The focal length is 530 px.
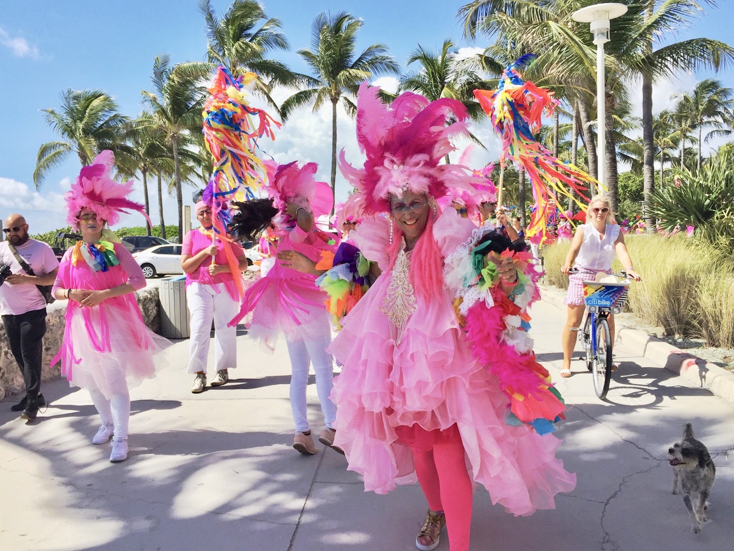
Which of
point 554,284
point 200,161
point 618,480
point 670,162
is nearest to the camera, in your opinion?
point 618,480

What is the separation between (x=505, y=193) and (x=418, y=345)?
44.3 meters

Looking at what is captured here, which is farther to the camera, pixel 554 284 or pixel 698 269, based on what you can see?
pixel 554 284

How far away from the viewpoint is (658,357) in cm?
592

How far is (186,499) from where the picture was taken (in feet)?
10.7

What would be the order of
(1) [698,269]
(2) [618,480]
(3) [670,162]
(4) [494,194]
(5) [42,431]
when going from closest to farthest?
(4) [494,194], (2) [618,480], (5) [42,431], (1) [698,269], (3) [670,162]

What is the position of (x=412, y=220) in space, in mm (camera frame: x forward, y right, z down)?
(2500, 213, -257)

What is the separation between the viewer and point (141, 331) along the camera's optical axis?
421 centimetres

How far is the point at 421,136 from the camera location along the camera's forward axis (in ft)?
8.00

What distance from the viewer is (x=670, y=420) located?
13.9 feet

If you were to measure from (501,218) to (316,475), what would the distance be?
5148 millimetres

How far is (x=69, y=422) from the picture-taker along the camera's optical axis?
15.6 feet

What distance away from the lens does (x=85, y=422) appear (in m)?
4.75

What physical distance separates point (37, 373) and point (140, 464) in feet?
6.04

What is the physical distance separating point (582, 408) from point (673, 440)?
84cm

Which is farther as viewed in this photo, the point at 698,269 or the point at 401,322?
the point at 698,269

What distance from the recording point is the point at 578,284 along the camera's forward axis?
5440 mm

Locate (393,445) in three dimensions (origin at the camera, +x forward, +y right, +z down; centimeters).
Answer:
(265, 13, 85)

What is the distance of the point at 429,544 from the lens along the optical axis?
2632 mm

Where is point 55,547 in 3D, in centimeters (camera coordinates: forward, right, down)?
(280, -163, 142)

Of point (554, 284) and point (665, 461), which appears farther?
point (554, 284)

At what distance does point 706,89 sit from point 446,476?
75029 mm

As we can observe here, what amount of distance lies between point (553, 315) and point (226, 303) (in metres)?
6.18
